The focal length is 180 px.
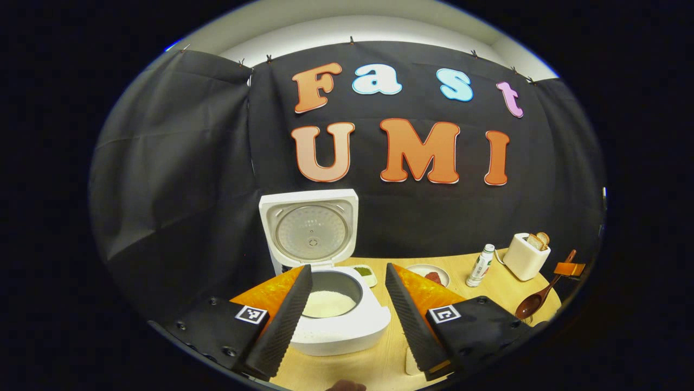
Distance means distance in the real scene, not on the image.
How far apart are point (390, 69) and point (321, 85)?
0.354 meters

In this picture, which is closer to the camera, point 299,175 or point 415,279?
point 415,279

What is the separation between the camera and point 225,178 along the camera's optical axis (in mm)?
696

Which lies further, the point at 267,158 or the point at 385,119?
the point at 267,158

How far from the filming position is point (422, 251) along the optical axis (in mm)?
761

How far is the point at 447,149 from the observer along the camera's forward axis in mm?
616

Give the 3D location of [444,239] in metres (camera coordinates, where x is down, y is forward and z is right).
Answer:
(0.225, 0.709, 0.464)

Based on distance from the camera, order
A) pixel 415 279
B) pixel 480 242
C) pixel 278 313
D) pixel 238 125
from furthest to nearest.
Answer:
pixel 238 125 → pixel 480 242 → pixel 415 279 → pixel 278 313

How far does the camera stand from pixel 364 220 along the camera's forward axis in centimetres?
81.9

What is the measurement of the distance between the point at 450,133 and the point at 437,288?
734 mm

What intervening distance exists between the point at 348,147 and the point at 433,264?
70.4cm

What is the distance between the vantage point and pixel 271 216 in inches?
14.97

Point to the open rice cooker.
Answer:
(339,315)

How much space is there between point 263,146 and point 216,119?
1.133 ft

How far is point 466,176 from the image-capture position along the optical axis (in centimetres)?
61.5

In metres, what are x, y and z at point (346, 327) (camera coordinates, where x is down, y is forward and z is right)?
(0.278, 0.239, -0.002)

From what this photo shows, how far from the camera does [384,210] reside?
776 mm

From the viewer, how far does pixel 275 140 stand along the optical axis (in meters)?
0.852
